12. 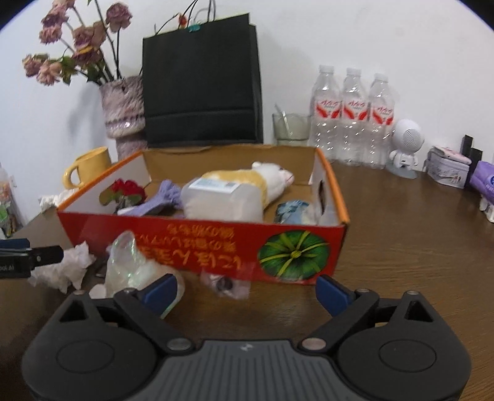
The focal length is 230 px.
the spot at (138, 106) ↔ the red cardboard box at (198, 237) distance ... 45 centimetres
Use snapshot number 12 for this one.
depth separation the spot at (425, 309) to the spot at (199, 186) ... 18 centimetres
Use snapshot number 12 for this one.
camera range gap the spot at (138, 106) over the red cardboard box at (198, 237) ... 26 centimetres
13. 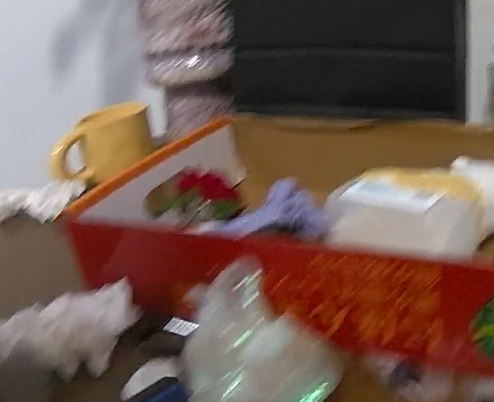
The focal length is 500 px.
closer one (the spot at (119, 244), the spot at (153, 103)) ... the spot at (119, 244)
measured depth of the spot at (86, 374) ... 28 centimetres
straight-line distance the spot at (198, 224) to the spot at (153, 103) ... 49 centimetres
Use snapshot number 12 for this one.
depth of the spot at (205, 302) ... 20 centimetres
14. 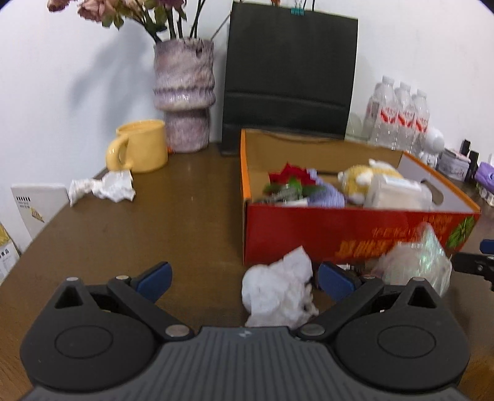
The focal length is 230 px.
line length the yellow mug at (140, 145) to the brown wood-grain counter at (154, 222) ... 17 centimetres
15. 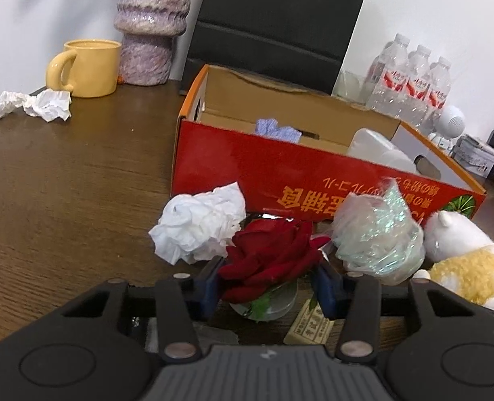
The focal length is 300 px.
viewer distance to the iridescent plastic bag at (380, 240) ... 19 centimetres
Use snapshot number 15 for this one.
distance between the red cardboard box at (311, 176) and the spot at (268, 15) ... 34 centimetres
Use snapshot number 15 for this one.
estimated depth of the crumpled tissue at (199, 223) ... 18 centimetres
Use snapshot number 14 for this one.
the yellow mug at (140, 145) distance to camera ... 36 centimetres
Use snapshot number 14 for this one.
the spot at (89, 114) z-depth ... 52 centimetres
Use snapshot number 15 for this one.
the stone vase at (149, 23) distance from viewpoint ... 41 centimetres
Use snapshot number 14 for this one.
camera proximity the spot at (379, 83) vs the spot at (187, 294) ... the spot at (187, 294)
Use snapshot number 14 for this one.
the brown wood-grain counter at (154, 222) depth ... 26 centimetres
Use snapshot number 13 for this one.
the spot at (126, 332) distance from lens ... 31 centimetres
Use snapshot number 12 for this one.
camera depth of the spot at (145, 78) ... 40 centimetres
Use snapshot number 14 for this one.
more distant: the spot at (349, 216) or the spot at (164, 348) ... the spot at (349, 216)
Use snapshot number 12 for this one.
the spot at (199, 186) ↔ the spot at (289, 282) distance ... 14 centimetres
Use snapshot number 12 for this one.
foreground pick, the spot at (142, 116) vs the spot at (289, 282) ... the spot at (289, 282)
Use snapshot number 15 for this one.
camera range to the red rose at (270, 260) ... 14 centimetres
